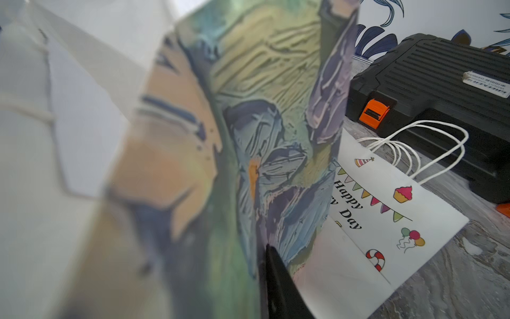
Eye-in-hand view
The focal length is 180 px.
Check: the bag at (x=390, y=224) lies to the left of the end effector?
a. No b. Yes
Answer: a
From the tips of the fingers, how far forward along the approach axis is the bag at (x=390, y=224)?
a. 8 inches b. 5 inches
Answer: b
